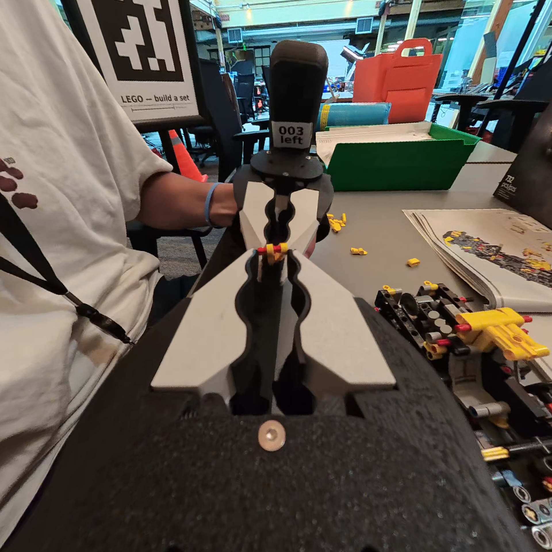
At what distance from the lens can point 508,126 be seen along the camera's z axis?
1.06 m

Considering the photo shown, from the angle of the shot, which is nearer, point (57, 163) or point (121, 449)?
point (121, 449)

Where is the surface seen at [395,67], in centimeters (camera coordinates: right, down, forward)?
(55.0, -95.7, 106.6)

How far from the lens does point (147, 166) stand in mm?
339

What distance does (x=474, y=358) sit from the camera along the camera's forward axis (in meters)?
0.17

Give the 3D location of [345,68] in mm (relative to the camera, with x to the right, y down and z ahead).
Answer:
(1305, -3916, 4372)

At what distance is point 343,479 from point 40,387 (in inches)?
8.85

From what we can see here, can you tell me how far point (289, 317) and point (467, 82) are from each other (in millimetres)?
4821

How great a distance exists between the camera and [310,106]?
7.83 inches

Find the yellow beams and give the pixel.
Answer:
[273,250]

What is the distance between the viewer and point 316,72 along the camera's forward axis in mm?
174

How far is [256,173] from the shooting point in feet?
0.72

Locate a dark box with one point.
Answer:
[531,185]

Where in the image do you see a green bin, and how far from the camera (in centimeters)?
(397, 167), 49.1 centimeters

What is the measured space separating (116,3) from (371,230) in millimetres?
617

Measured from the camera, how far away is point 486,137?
7.726 feet

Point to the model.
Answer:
[448,328]

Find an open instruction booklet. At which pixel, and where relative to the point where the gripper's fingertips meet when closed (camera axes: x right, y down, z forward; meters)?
[492, 257], offset (0.297, -0.011, 0.164)

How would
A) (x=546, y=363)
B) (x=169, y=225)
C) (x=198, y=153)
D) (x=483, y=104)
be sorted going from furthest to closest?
(x=198, y=153) → (x=483, y=104) → (x=169, y=225) → (x=546, y=363)

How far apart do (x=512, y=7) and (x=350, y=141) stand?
20.864 ft

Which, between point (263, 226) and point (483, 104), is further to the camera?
point (483, 104)

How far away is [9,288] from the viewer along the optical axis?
0.18 m
